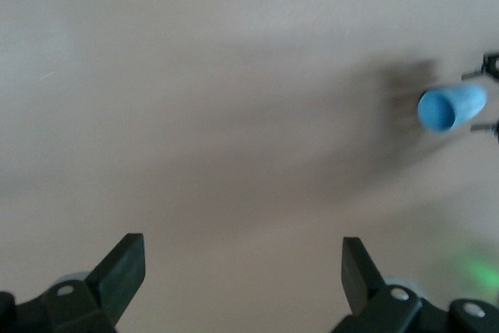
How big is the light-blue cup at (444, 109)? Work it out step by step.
Actual span ≈ 11.6 cm
Endpoints: (417, 114), (485, 102)
Span in the image = √((485 - 417)² + (114 - 102)²) = 69 px
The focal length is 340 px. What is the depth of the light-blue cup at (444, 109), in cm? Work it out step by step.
Distance = focal length × actual span / span in the image = 340 × 11.6 / 69 = 57.2 cm
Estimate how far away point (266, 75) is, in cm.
51.9
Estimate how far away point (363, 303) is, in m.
0.117
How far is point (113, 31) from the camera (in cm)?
43.1
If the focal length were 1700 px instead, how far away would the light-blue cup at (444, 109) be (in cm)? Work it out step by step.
Distance = focal length × actual span / span in the image = 1700 × 11.6 / 69 = 285.8 cm
